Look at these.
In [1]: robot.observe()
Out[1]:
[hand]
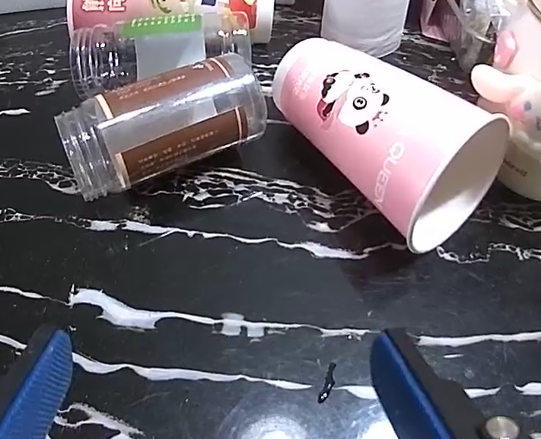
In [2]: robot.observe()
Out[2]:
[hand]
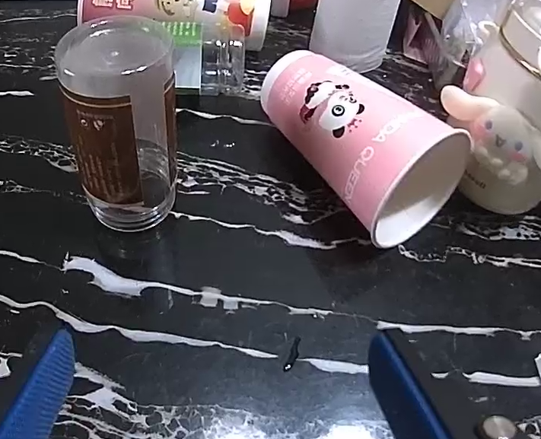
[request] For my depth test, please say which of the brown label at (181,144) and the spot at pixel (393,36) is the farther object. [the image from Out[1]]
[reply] The farther one is the spot at pixel (393,36).
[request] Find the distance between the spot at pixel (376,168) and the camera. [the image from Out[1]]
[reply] I'd say 237 millimetres.
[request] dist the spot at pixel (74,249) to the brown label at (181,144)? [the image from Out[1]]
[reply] Straight line: 89 millimetres.
